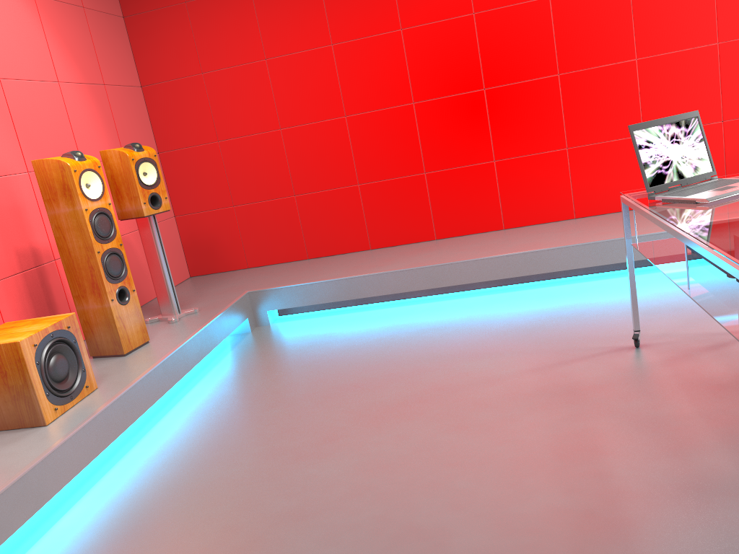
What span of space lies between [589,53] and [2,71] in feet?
11.6

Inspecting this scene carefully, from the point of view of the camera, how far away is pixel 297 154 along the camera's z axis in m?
4.76

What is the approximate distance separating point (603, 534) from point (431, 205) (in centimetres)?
324

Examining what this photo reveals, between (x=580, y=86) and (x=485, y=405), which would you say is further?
(x=580, y=86)

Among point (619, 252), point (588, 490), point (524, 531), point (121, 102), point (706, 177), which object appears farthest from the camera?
point (121, 102)

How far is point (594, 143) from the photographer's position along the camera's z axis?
14.5ft

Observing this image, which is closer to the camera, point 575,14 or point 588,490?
point 588,490

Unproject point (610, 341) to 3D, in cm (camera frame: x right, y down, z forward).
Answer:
(111, 30, 294)

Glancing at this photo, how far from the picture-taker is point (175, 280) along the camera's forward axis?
4917 mm

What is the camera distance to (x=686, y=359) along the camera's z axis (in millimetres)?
2611

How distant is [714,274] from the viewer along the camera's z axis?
2086mm

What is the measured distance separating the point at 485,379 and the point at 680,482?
40.8 inches

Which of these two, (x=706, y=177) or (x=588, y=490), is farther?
(x=706, y=177)

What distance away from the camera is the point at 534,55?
4325mm

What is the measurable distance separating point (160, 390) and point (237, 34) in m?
2.77

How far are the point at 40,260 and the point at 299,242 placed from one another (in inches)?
75.5

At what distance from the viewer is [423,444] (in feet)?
7.66

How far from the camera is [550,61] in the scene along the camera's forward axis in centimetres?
432

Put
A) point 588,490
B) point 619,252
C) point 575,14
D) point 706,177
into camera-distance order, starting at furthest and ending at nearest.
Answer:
point 575,14 > point 619,252 > point 706,177 > point 588,490

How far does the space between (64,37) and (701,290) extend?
387cm

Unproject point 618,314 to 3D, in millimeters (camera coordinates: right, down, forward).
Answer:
(1268, 190, 3263)

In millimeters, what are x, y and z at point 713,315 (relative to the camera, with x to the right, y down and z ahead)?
(940, 106, 1750)

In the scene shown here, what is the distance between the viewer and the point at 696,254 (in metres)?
2.35
